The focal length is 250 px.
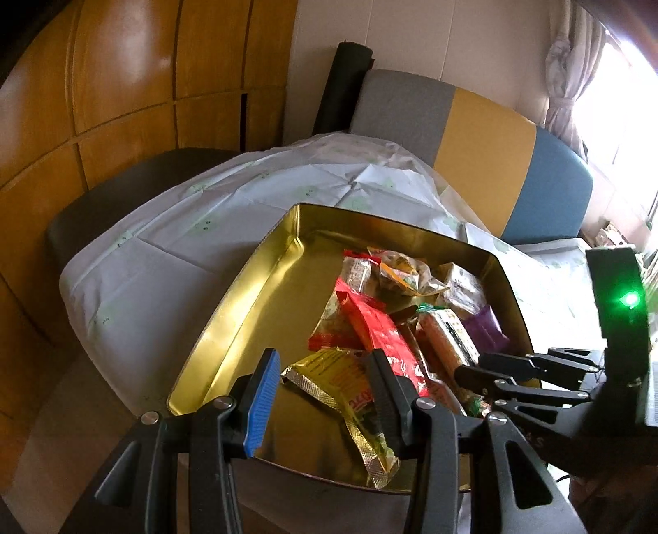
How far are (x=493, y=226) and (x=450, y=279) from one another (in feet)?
2.752

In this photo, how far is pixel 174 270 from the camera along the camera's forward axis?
268mm

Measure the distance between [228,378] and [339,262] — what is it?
18.3 cm

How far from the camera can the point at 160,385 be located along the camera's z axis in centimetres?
17.4

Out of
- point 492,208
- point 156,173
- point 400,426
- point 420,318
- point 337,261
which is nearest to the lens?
point 400,426

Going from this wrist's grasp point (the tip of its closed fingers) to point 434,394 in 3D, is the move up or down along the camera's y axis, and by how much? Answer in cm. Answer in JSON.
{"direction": "down", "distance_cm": 4.7}

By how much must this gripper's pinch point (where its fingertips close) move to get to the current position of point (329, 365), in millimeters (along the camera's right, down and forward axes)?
(5, 24, 54)

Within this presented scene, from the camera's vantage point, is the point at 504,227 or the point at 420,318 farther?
the point at 504,227

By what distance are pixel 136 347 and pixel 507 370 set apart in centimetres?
32.8

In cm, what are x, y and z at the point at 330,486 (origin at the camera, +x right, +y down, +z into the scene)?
(0.5, 14.1, 13.9)

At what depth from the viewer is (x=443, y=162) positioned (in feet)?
2.686

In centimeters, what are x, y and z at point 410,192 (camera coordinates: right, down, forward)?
(20.4, -22.5, 54.0)

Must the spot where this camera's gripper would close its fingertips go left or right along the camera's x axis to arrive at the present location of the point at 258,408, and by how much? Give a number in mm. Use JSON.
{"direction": "left", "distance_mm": 21}

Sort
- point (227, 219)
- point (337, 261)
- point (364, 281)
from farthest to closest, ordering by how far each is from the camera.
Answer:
point (227, 219)
point (337, 261)
point (364, 281)

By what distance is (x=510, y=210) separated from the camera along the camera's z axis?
2.559 ft

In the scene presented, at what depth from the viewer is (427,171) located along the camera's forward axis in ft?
2.726

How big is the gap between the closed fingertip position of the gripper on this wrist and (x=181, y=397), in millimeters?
98

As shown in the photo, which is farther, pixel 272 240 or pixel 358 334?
pixel 272 240

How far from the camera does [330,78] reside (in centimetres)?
88.0

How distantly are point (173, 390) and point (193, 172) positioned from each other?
56.0 centimetres

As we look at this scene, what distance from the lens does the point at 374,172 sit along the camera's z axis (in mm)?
524

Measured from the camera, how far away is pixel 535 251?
74.2cm

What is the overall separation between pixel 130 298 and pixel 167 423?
241 mm

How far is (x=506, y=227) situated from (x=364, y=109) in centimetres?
76.7

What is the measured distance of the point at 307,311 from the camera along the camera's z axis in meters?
0.248

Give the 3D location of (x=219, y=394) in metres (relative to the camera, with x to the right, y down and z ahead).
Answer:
(-0.082, 0.084, 0.176)
